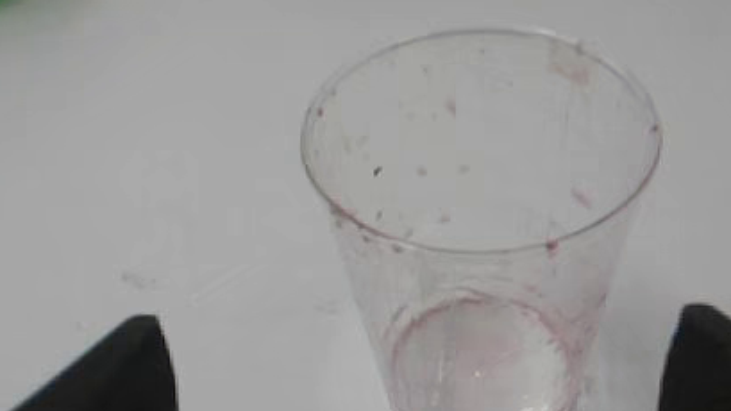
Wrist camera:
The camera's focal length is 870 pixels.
How far in front of the tool tip does the cup at <481, 163> sit along the approach axis, ignoring sideways offset?
Options: 22.2 cm | 5.9 cm | 3.0 cm | 11.4 cm

11.4 cm

Gripper pointing at the cup at <481, 163> with under 4 cm of offset from its axis?
Options: Yes | No

Yes

